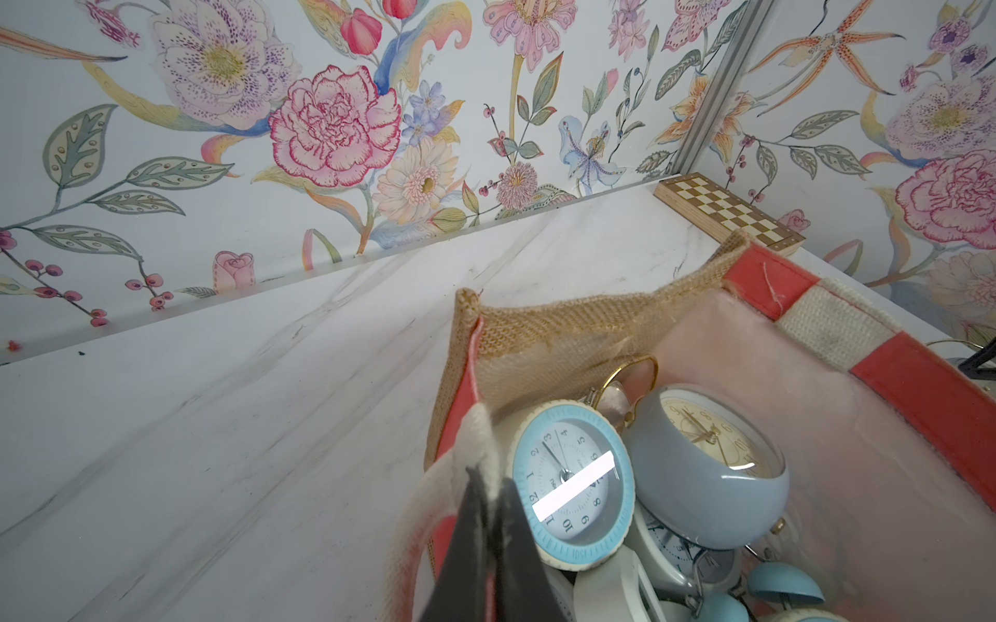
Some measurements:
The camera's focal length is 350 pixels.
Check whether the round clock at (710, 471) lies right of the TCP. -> yes
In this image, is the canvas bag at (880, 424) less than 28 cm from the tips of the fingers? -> yes
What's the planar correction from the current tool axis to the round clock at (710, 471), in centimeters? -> right 11.1 cm, down 6.4 cm
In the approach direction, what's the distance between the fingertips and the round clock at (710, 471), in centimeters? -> roughly 6.0 cm
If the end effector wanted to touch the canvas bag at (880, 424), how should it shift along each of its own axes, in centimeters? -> right 19.2 cm, down 4.0 cm, forward 6.6 cm
